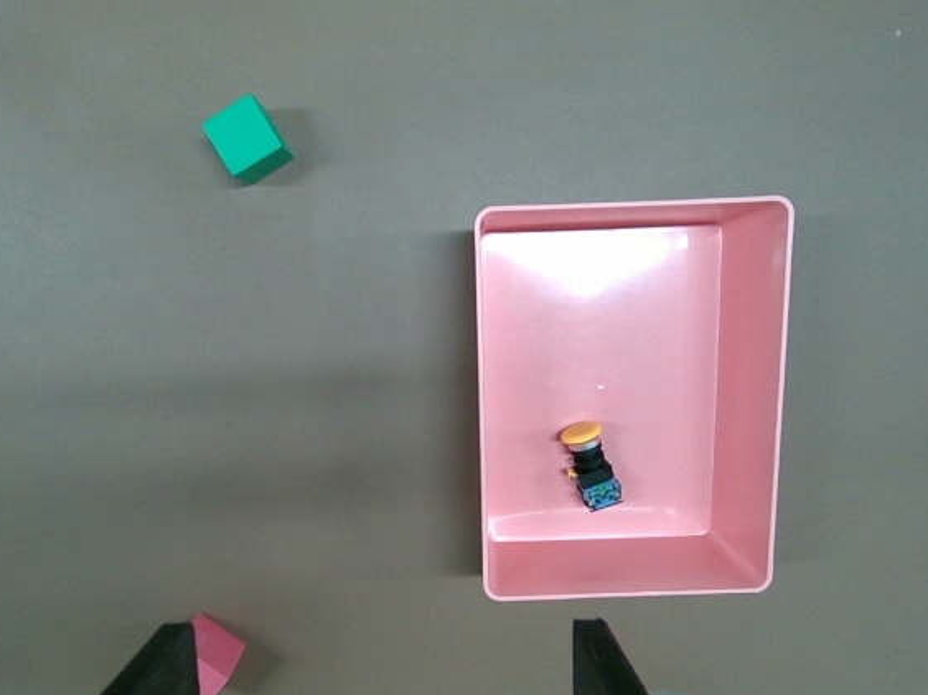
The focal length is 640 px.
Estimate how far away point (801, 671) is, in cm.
65.1
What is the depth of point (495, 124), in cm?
55.9
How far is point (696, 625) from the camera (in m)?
0.644
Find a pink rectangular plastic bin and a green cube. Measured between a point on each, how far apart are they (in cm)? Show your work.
Pink rectangular plastic bin: at (633, 317), depth ≈ 58.7 cm
Green cube: at (243, 132), depth ≈ 51.5 cm
Difference across the image ≈ 36.8 cm
Depth difference = 58.7 − 51.5 = 7.2 cm
Distance = √(difference across the image² + depth difference²) = √(36.8² + 7.2²) = 37.5 cm
